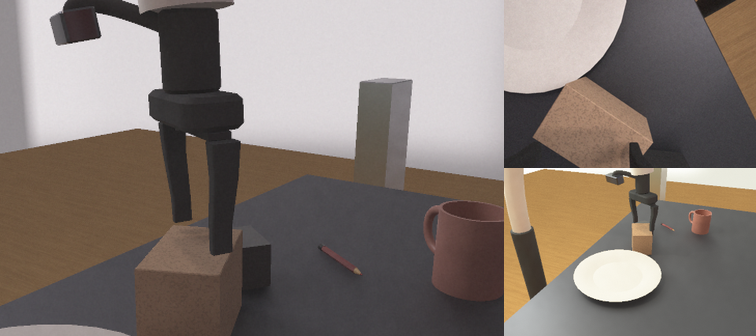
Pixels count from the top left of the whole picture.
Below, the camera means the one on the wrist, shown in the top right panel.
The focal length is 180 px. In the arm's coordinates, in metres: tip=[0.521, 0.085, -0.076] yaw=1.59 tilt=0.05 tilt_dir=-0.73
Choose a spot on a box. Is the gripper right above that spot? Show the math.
Box: pixel (594, 131)
Spot straight below the gripper: (587, 144)
Offset right in the image ≈ 0.007 m
Offset up in the image ≈ 0.014 m
Image right, in the arm's axes = (cos(yaw), sin(yaw)) = (cos(1.59), sin(1.59)) = (-0.019, 1.000)
Image up, in the arm's axes = (-sin(yaw), cos(yaw)) = (-1.000, -0.019)
Move = offset right × image right + offset up × image up = 0.007 × (-0.019, 1.000) + 0.014 × (-1.000, -0.019) = (-0.014, 0.007) m
Goal = tip + move = (0.521, 0.085) + (-0.014, 0.007) = (0.507, 0.092) m
Distance to move = √((-0.014)² + 0.007²) = 0.016 m
Lined up (within 0.02 m)? 0.016 < 0.02, so yes
